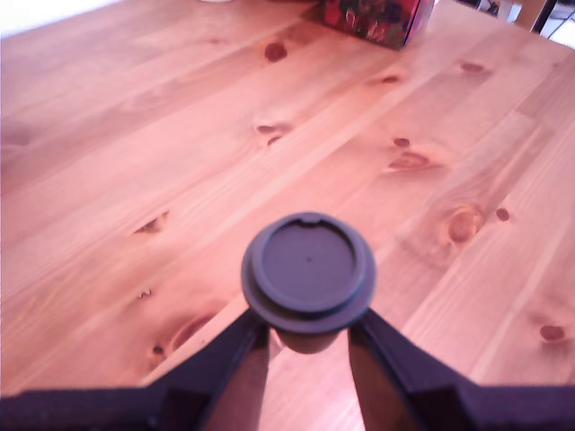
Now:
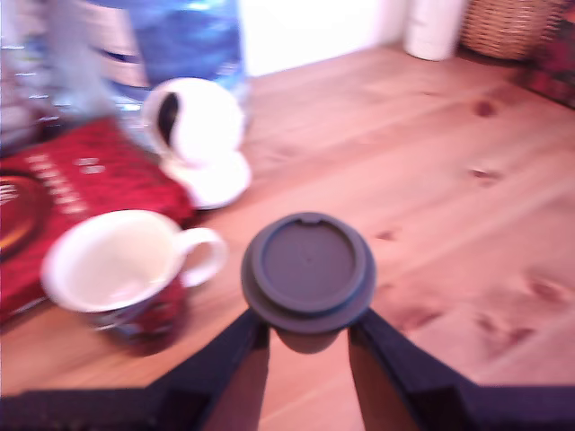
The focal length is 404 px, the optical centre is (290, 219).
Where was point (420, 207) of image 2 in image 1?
[195, 181]
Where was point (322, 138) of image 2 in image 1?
[74, 112]
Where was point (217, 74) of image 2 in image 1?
out of view
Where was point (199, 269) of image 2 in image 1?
out of view
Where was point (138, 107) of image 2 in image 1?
out of view
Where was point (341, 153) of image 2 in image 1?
[98, 128]
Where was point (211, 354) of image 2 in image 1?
on the gripper
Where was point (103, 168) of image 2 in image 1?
out of view
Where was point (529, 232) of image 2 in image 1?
[319, 186]
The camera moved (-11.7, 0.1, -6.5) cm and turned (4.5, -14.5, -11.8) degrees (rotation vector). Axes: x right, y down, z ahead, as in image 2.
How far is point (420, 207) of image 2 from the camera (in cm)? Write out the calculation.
Same point in image 1: (195, 181)
Lens distortion: small
With the camera's turn undone = (195, 181) rotated by (-4.5, 14.5, 11.8) degrees = (305, 206)
Parallax in x = 305 - 420 = -115 px
Pixels from centre = 305 - 290 = 15 px
Depth = (focal length * move right - pixels from centre * move ahead) / parallax = (404 * (-11.7) - 15 * (-6.5)) / (-115) = (-4726.8 - (-97.5)) / (-115) = -4629.3 / (-115) = 40.3 cm
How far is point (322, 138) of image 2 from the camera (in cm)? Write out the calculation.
Same point in image 1: (74, 112)
Lens distortion: small
With the camera's turn undone = (74, 112) rotated by (-4.5, 14.5, 11.8) degrees = (214, 125)
Parallax in x = 214 - 322 = -108 px
Pixels from centre = 214 - 290 = -76 px
Depth = (focal length * move right - pixels from centre * move ahead) / parallax = (404 * (-11.7) - (-76) * (-6.5)) / (-108) = (-4726.8 - 494) / (-108) = -5220.8 / (-108) = 48.3 cm
